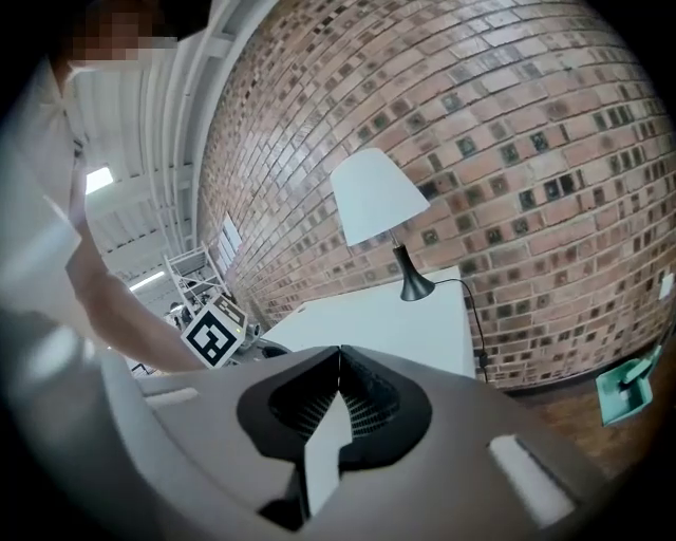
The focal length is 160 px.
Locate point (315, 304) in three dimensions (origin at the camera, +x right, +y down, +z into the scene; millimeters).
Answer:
(-119, 185, 788)

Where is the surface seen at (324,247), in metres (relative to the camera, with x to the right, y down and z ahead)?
(-0.061, -0.089, 0.680)

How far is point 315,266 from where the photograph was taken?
2.522 feet

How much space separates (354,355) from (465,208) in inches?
18.15

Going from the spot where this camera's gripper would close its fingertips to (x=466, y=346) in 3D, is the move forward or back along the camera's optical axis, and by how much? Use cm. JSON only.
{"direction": "forward", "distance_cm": 8.7}

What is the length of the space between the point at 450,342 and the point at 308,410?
0.236 m

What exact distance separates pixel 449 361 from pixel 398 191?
0.972 feet

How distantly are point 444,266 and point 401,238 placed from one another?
0.158 m

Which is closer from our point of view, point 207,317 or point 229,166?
point 207,317

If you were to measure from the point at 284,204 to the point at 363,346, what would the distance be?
0.687 meters

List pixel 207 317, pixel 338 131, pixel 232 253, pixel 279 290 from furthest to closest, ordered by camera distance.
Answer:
pixel 232 253, pixel 279 290, pixel 338 131, pixel 207 317

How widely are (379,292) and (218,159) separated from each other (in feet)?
4.898

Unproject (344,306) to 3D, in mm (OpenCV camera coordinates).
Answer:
(22, 143, 576)

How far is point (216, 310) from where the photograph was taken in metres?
0.160

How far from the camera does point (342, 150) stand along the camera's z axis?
1.493 feet

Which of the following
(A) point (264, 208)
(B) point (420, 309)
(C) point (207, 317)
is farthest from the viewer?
(A) point (264, 208)

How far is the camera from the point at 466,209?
0.340 m

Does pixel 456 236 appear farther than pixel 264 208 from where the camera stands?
No

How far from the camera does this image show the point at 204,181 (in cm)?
125.2

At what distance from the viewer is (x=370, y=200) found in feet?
0.955

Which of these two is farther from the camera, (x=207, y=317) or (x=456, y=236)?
(x=456, y=236)

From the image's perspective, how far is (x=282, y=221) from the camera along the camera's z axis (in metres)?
0.767

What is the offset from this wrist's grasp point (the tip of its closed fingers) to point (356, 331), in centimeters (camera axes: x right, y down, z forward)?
(5.1, 10.6, 27.9)

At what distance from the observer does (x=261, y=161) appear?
678mm

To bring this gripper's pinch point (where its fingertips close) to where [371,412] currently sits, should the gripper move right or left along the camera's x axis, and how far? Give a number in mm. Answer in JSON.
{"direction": "right", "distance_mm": 25}

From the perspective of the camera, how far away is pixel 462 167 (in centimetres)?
30.2

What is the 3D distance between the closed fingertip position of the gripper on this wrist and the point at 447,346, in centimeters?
21.2
